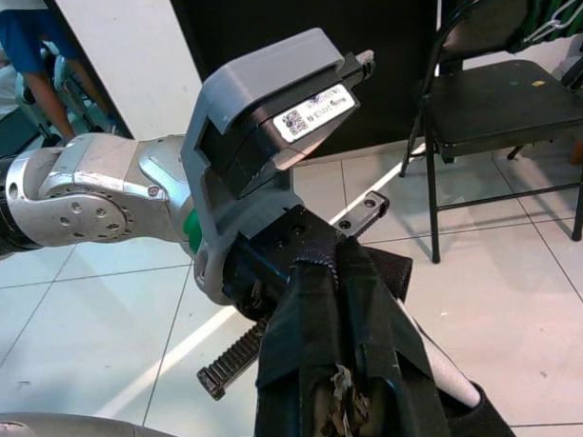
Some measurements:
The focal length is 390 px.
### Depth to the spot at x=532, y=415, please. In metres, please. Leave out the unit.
0.793

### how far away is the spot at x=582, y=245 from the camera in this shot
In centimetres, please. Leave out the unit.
101.2

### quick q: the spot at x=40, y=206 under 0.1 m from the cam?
no

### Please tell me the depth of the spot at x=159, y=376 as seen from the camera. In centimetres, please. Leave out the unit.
104.8

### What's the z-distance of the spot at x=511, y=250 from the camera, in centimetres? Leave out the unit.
105.4

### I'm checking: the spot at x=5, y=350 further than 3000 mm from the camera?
no

